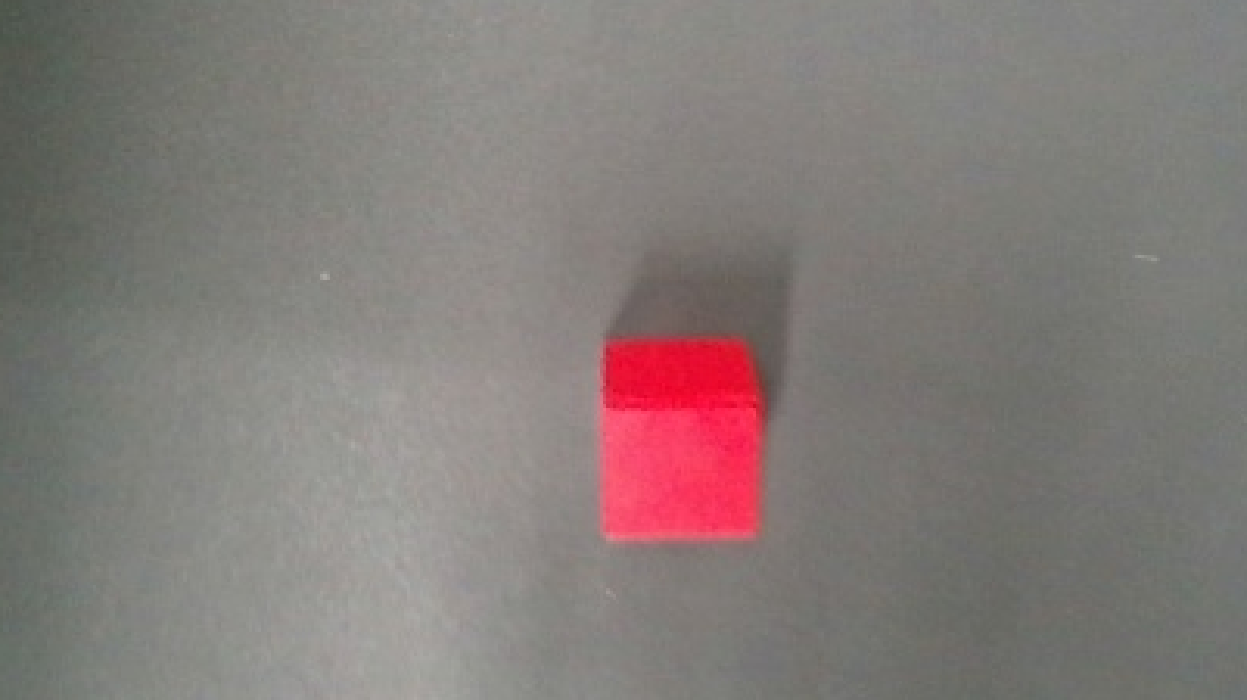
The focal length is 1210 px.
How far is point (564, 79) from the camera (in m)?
0.28
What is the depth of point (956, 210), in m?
0.29
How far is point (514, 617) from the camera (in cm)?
31.4
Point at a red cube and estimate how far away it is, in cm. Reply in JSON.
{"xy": [679, 396], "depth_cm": 26.4}
